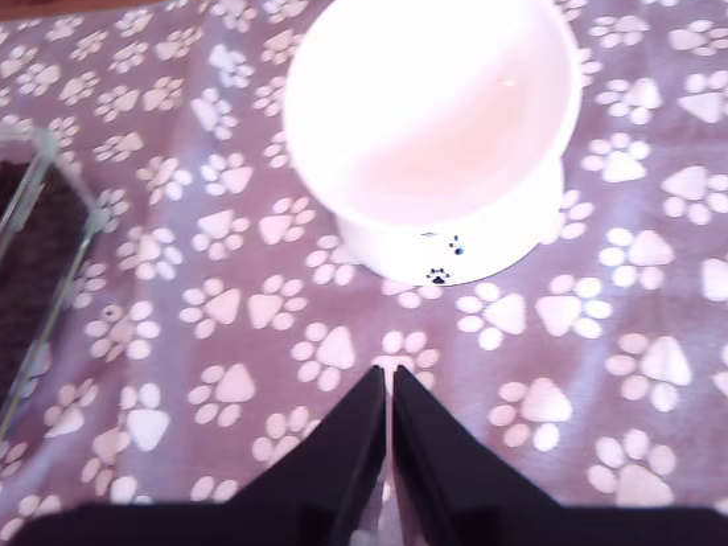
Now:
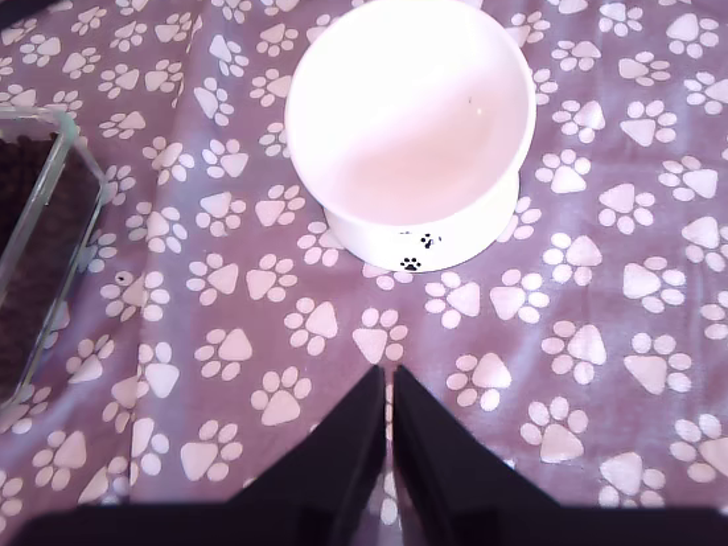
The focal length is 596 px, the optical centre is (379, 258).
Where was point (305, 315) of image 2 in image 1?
[316, 343]
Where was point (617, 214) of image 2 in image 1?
[687, 202]
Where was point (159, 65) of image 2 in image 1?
[158, 83]
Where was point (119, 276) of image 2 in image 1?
[107, 311]
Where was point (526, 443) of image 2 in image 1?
[596, 491]
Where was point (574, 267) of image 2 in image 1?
[639, 268]
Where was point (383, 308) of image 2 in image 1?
[408, 330]
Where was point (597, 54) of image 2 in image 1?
[644, 27]
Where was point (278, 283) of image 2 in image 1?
[284, 308]
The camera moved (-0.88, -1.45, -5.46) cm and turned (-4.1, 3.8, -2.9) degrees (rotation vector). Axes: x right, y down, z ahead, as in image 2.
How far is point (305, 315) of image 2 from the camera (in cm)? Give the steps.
Match in image 1: (316, 343)
Lens distortion: small
Without the rotation = (316, 343) rotated by (4.1, -3.8, 2.9) degrees = (273, 296)
Disparity in x = 273 − 305 = -32 px
Pixels from centre = 273 − 379 = -106 px
Depth = (focal length × move right − pixels from centre × move ahead) ÷ disparity = (596 × (-0.88) − (-106) × (-5.46)) ÷ (-32) = (-524.48 − 578.76) ÷ (-32) = -1103.24 ÷ (-32) = 34.5 cm
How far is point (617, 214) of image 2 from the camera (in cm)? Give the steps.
Match in image 1: (687, 202)
Lens distortion: small
Without the rotation = (687, 202) rotated by (4.1, -3.8, 2.9) degrees = (644, 175)
Disparity in y = 175 − 214 = -39 px
Pixels from centre = 175 − 258 = -83 px
Depth = (focal length × move down − pixels from centre × move ahead) ÷ disparity = (596 × (-1.45) − (-83) × (-5.46)) ÷ (-39) = (-864.2 − 453.18) ÷ (-39) = -1317.38 ÷ (-39) = 33.8 cm
